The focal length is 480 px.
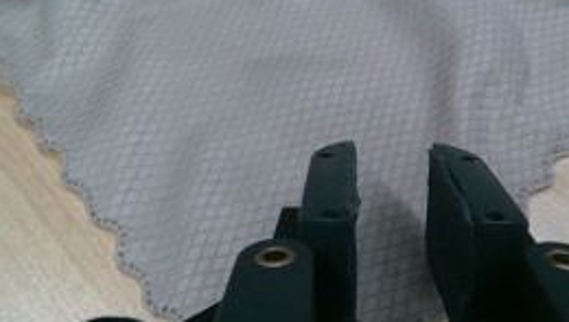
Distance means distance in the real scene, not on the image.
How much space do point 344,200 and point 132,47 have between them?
0.103 meters

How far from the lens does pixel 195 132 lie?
0.133 m

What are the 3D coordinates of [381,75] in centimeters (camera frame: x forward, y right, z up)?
(13.5, 2.8, 2.5)

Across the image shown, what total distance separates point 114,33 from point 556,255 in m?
0.141

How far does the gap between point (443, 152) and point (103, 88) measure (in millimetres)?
101

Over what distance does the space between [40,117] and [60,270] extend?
4.8 cm

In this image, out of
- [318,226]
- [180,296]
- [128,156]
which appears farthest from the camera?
[128,156]

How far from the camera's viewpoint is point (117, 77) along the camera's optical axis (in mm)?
147

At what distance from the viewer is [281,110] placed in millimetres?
133

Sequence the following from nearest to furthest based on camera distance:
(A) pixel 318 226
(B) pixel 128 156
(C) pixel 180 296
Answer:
(A) pixel 318 226, (C) pixel 180 296, (B) pixel 128 156

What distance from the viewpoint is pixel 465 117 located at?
0.124m

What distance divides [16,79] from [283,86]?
3.09 inches

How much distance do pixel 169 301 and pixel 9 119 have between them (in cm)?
7.4

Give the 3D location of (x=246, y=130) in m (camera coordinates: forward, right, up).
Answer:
(0.131, -0.010, 0.008)

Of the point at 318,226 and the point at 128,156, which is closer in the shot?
the point at 318,226

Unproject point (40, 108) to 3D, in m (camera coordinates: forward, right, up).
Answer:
(0.145, -0.067, 0.015)

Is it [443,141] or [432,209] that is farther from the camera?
[443,141]

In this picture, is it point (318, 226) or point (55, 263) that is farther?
point (55, 263)

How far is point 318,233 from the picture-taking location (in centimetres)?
7.2

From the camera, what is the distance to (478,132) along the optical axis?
0.121m

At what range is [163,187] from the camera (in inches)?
4.94

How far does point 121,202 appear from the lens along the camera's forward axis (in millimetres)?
125

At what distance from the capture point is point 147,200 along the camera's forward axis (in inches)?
4.89
